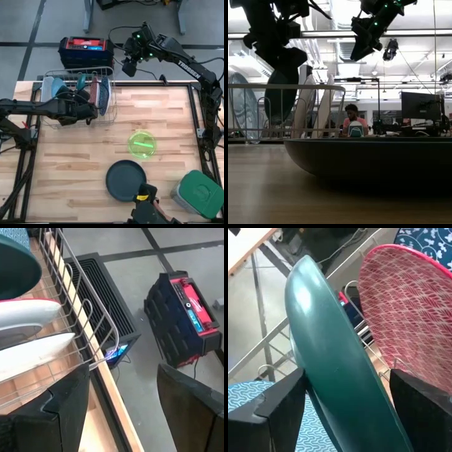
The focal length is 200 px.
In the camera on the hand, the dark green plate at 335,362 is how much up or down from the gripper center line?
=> 1.9 cm up.
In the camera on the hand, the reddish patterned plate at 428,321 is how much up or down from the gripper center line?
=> 1.3 cm up.
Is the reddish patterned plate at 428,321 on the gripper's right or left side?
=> Right.
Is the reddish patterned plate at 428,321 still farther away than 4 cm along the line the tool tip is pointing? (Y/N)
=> Y.
